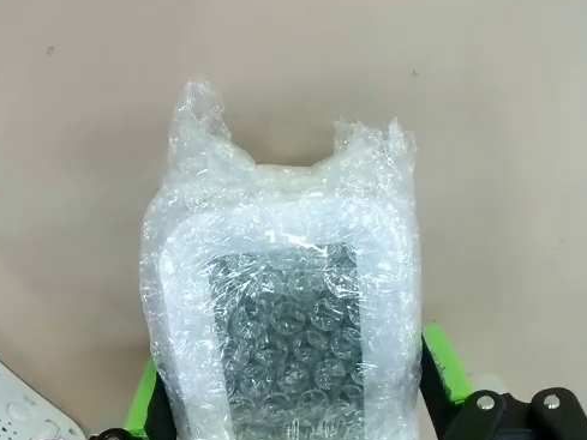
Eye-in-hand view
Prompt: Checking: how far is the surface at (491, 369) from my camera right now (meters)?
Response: roughly 0.18 m

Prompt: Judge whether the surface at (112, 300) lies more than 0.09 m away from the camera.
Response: yes

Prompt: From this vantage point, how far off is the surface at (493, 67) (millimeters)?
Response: roughly 165 mm

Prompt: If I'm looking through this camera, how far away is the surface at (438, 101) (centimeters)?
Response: roughly 16 cm

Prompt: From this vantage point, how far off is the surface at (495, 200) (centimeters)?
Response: roughly 17 cm

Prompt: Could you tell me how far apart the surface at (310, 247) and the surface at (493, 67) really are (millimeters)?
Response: roughly 120 mm

